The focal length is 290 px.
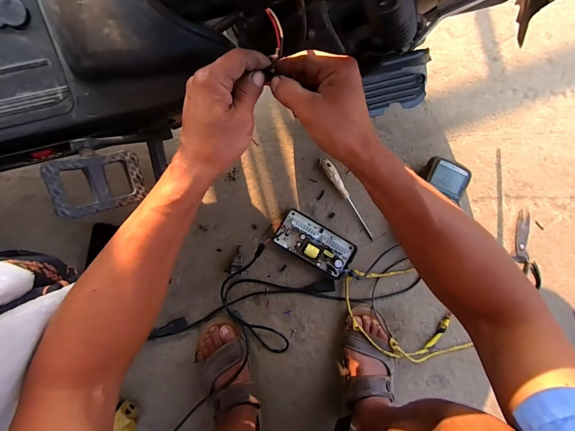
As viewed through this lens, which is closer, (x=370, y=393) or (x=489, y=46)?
(x=370, y=393)

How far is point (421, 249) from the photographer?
322 mm

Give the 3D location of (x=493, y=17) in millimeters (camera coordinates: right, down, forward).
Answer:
(463, -446, 627)

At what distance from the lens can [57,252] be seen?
2.044 feet

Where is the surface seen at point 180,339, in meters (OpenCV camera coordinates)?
(-0.221, 0.257, 0.610)

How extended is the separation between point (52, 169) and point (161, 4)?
0.191 meters

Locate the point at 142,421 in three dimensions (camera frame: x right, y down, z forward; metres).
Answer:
(-0.292, 0.415, 0.599)

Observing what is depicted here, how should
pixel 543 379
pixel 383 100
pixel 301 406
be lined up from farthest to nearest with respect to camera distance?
pixel 301 406 → pixel 383 100 → pixel 543 379

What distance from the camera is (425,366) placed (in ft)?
2.052

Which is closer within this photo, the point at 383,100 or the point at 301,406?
the point at 383,100

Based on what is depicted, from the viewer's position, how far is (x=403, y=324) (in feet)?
2.063

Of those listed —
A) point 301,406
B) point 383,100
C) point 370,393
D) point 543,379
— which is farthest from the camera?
point 301,406

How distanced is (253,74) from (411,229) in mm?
238

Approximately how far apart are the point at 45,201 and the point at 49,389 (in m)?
0.484

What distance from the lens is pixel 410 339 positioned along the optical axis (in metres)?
0.627

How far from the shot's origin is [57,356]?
0.845ft

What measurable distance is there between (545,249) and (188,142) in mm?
781

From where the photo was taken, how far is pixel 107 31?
28.4cm

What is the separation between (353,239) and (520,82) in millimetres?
525

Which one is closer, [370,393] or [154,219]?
[154,219]

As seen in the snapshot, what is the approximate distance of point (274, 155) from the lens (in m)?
0.622

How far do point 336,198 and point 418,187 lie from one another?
334 millimetres

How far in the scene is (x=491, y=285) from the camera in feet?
0.941
